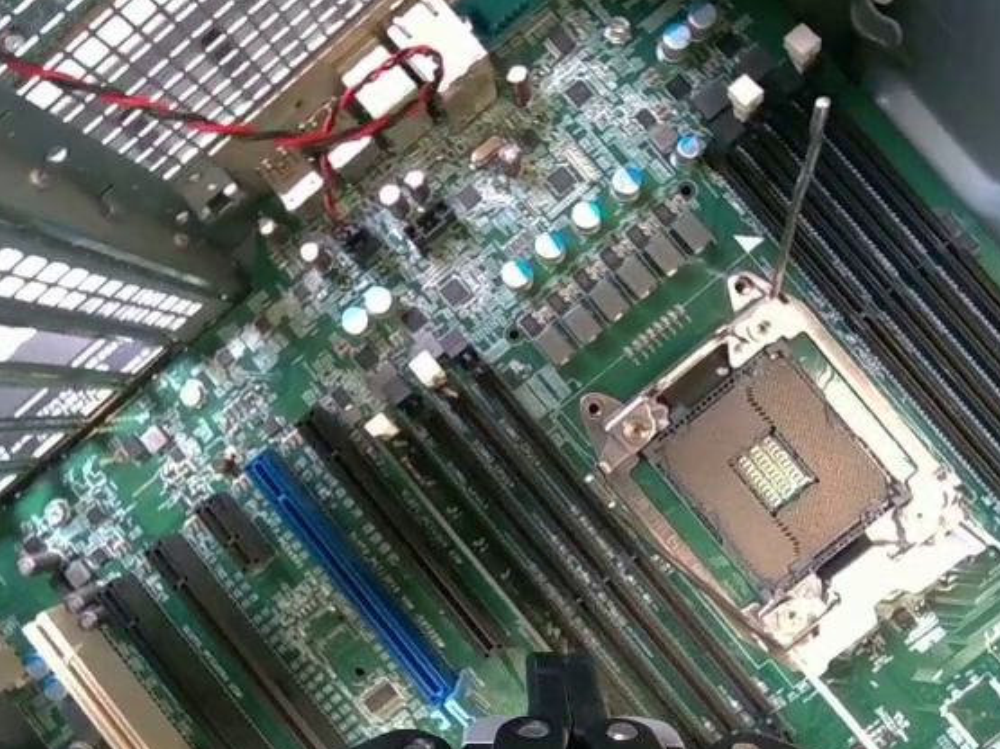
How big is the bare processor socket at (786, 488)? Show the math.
Real span ≈ 8.7 cm
Endpoints: (682, 360), (879, 603)
Apparent span = √((879 - 682)² + (603 - 360)²) = 313 px
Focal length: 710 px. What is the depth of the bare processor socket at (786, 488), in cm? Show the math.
Distance from the camera = focal length · real span / apparent span = 710 · 8.7 / 313 = 19.7 cm
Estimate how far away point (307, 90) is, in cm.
18.9
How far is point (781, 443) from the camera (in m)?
0.208
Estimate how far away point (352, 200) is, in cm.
21.8
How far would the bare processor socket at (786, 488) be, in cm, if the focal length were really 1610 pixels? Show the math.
Distance from the camera = focal length · real span / apparent span = 1610 · 8.7 / 313 = 44.8 cm
